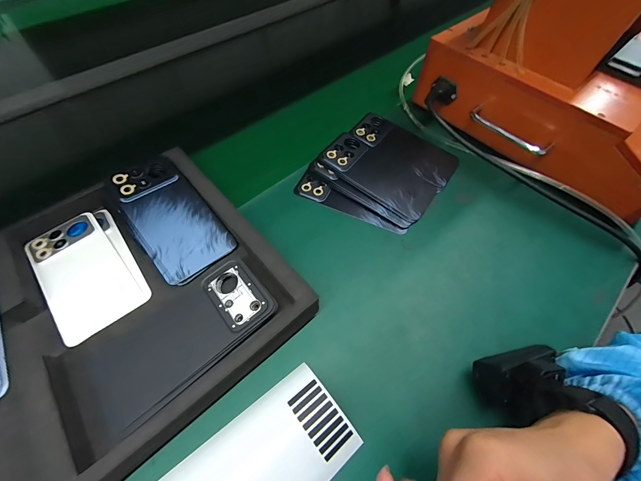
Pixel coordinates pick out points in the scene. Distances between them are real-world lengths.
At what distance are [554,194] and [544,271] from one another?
9.8 cm

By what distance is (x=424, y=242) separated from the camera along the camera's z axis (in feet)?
1.163

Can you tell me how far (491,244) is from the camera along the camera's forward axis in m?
0.364

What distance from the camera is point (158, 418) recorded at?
8.46 inches

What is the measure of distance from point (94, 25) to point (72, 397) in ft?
4.498

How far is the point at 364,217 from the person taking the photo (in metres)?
0.376

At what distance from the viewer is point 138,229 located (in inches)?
12.08

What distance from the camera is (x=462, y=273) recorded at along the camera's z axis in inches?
13.24

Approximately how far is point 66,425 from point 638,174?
0.583 metres

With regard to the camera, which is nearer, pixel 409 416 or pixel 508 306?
pixel 409 416

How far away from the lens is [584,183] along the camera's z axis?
383mm

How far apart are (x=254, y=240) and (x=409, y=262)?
180 millimetres

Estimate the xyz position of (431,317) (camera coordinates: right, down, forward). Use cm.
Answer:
(11.9, 8.3, 30.9)

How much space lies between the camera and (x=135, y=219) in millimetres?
312

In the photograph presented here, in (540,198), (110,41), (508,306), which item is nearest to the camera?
(508,306)

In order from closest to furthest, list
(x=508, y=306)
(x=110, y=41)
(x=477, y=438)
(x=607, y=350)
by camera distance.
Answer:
(x=477, y=438) < (x=607, y=350) < (x=508, y=306) < (x=110, y=41)

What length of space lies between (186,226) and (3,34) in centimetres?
86.7

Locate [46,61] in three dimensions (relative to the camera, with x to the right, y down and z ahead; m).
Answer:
(-0.924, -0.605, 0.975)

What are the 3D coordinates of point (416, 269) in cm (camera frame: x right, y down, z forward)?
(11.2, 3.4, 33.6)

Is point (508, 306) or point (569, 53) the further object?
point (569, 53)

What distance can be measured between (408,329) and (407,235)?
117 millimetres

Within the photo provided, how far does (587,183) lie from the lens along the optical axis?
1.247ft

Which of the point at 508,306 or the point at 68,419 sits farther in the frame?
the point at 508,306
